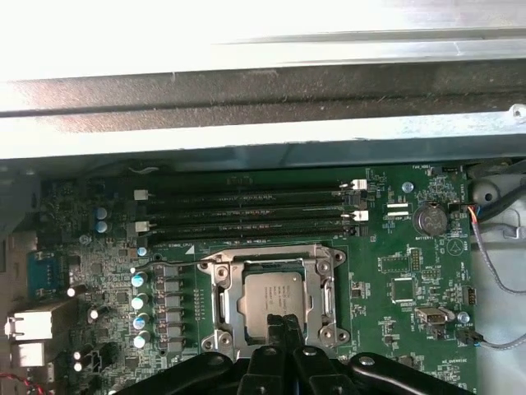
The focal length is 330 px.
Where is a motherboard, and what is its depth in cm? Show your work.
Pixel: (173, 267)
Endpoints: (29, 280), (471, 278)
Size in pixels = sqrt((471 - 29)^2 + (280 - 278)^2) = 442 px
Physical size ≈ 30.5 cm
Depth = focal length * physical size / size in pixels = 330 * 30.5 / 442 = 22.8 cm
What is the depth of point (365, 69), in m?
0.078
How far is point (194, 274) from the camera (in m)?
0.225
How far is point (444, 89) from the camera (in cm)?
7.9
